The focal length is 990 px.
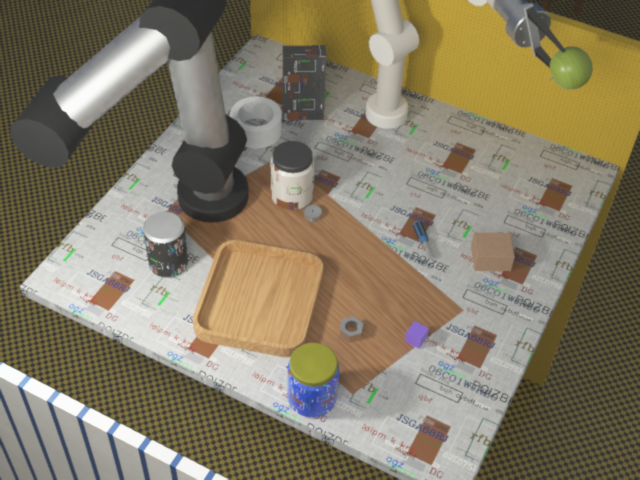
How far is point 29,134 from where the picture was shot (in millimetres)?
1645

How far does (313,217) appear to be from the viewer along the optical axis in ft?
6.336

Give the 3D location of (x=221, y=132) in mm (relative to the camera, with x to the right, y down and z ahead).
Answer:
(-180, -197, 1811)

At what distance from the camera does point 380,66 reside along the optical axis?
2031 mm

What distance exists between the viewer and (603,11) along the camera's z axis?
12.543 ft

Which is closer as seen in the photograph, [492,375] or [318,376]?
[318,376]

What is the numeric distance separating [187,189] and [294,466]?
0.922m

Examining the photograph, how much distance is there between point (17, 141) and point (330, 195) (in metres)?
0.626

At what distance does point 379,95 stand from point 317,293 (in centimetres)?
50.5

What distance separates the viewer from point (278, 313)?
1792 millimetres

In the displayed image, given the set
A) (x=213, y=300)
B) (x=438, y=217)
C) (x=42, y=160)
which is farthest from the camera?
(x=438, y=217)

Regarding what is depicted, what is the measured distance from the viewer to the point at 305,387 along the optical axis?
1.589m

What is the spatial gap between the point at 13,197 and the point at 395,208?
1592mm

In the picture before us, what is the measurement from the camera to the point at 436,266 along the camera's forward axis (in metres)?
1.878

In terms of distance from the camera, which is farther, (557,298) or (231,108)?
(231,108)

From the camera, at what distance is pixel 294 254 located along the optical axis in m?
1.853

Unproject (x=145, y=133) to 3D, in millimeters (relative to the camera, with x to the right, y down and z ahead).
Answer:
(-584, -357, 3311)
